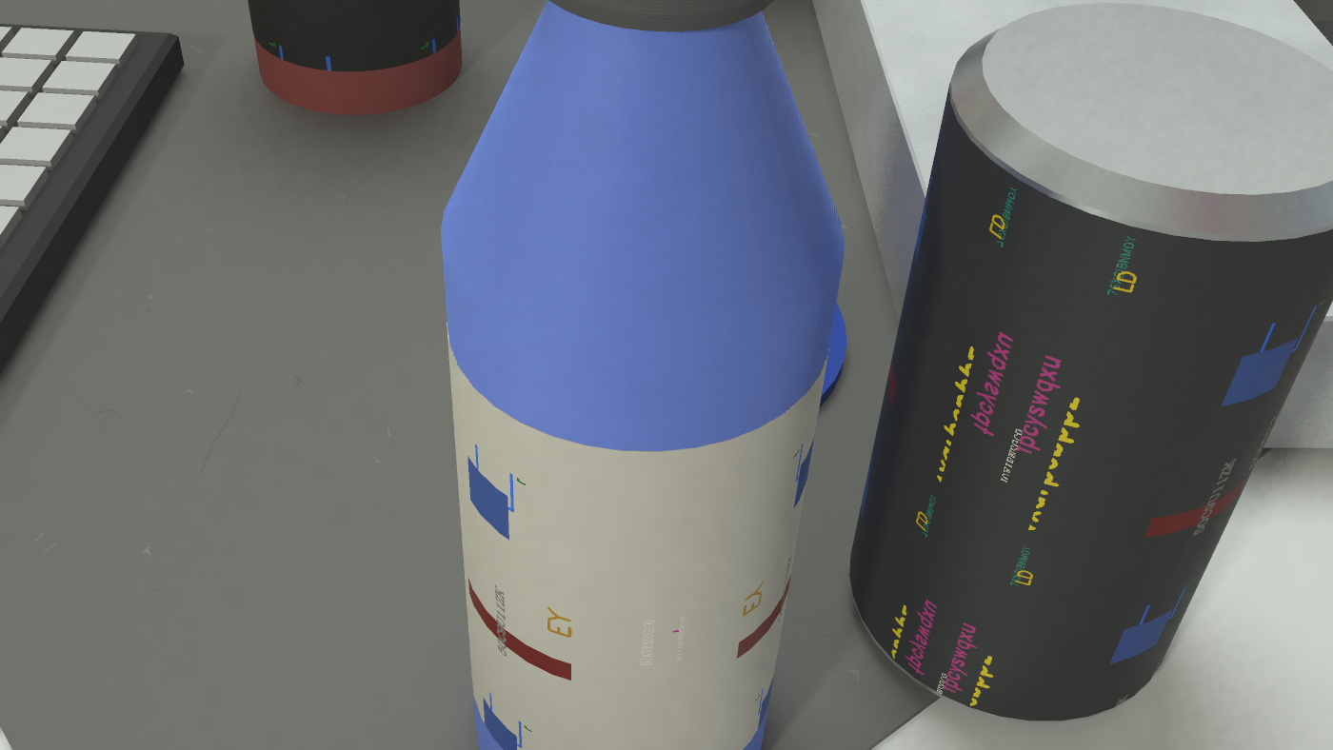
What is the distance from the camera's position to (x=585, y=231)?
162mm

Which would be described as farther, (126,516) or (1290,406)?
(1290,406)

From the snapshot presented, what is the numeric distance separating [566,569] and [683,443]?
31 mm

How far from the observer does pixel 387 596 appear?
0.280 meters

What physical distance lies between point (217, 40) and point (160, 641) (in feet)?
0.829

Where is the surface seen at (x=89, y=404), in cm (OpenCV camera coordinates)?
(-13.5, 0.7, 31.8)

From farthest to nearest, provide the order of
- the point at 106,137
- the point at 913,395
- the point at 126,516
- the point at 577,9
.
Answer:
the point at 106,137 → the point at 126,516 → the point at 913,395 → the point at 577,9

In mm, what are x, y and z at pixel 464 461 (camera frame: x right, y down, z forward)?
(-30, 13, 199)

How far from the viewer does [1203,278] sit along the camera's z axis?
0.621 ft

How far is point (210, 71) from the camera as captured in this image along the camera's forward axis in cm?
43.8

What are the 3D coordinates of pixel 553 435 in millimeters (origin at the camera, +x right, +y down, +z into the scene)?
(-15, 8, 178)

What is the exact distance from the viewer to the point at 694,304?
165mm

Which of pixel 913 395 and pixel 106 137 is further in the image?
pixel 106 137

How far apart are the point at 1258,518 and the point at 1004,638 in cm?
10.1

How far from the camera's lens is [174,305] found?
348 millimetres

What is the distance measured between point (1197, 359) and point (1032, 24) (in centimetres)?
6.2

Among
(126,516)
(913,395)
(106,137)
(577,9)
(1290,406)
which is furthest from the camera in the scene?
(106,137)

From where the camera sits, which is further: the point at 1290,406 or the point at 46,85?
the point at 46,85

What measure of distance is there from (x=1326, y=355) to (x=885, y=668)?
0.128m

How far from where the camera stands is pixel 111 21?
460 millimetres

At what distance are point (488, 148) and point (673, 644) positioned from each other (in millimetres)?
80

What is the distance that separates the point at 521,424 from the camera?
0.180 meters

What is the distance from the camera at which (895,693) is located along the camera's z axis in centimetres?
26.8
